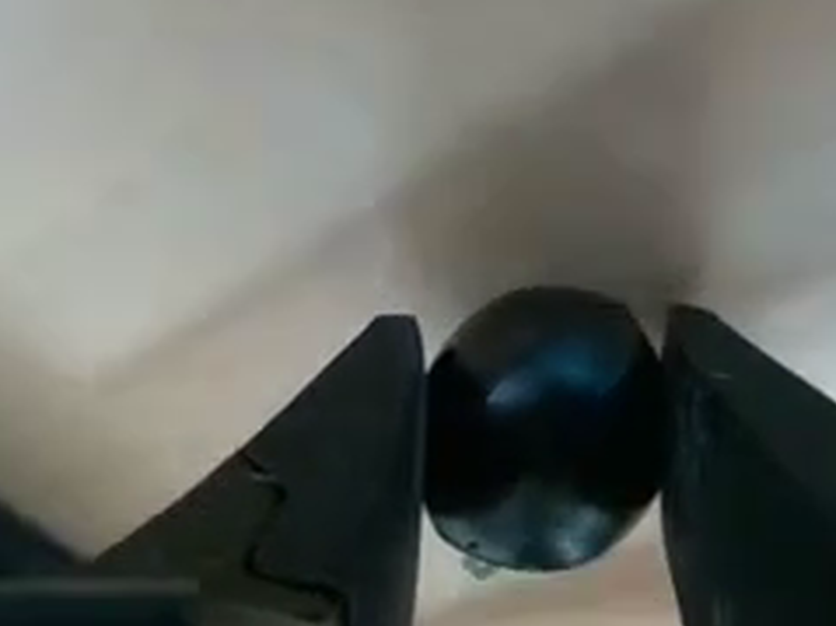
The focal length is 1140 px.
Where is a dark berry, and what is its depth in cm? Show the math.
Location: (540, 431)
Endpoints: (545, 288), (545, 571)
Apparent size = 571 - 288 = 283 px
True size ~ 2.4 cm
Distance = focal length * true size / apparent size = 1140 * 2.4 / 283 = 9.7 cm
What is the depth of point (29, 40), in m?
0.090
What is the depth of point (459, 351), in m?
0.097
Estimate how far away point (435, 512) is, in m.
0.097
